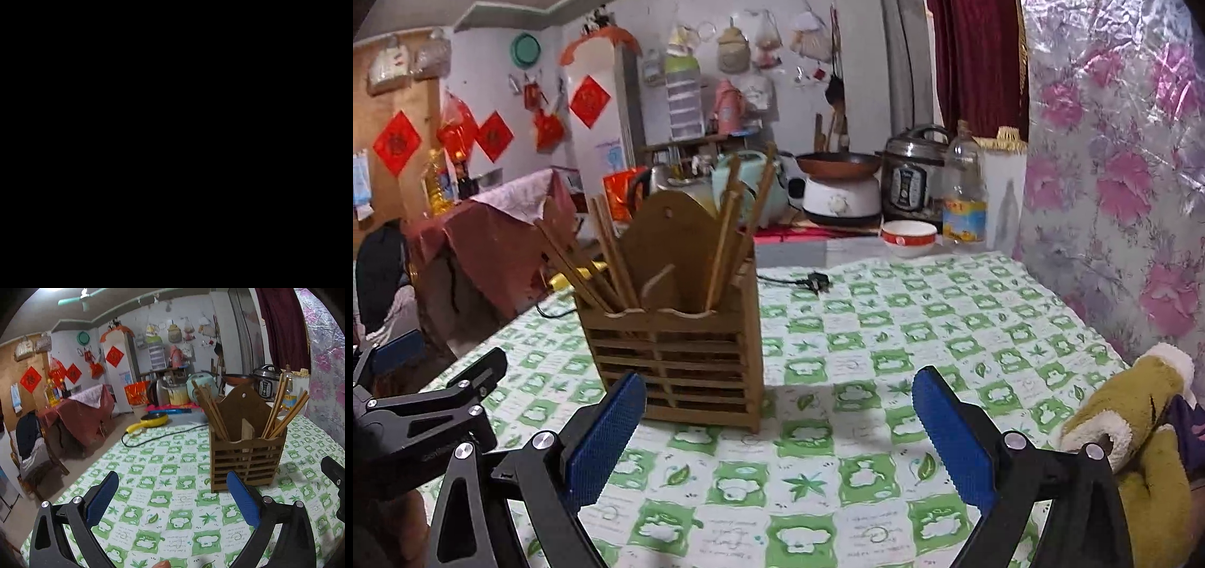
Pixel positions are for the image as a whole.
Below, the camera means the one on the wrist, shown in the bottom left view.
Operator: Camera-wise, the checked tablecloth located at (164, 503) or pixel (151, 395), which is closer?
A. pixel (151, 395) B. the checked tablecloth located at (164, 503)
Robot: B. the checked tablecloth located at (164, 503)
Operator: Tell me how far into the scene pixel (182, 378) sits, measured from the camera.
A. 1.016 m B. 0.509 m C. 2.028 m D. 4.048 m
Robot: C. 2.028 m
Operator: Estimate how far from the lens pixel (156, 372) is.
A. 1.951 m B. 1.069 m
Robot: A. 1.951 m
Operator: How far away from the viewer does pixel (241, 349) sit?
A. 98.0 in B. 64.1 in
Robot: B. 64.1 in
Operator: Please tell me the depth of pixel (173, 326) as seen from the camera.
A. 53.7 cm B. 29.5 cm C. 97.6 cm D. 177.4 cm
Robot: D. 177.4 cm
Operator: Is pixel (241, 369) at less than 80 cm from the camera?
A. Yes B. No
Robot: B. No
